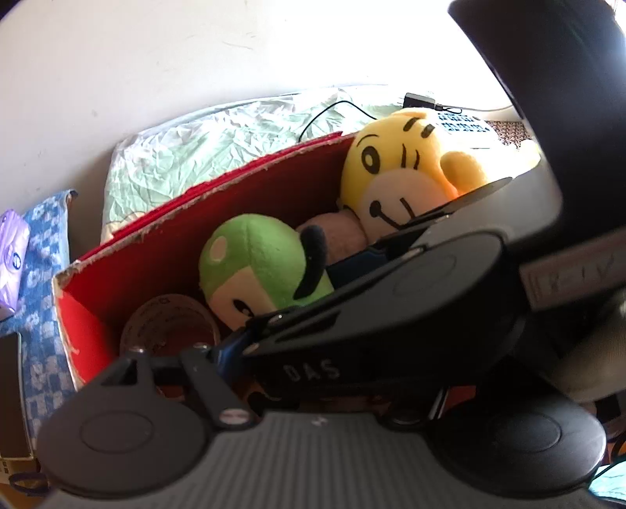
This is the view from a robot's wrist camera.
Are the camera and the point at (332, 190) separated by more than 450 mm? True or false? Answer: false
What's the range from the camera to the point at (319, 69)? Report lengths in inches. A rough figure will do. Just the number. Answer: 20
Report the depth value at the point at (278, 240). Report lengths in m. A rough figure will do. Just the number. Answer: 0.15
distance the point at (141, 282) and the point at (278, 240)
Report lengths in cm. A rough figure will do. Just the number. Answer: 11
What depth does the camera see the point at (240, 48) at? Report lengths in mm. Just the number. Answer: 413
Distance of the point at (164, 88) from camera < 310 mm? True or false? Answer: false
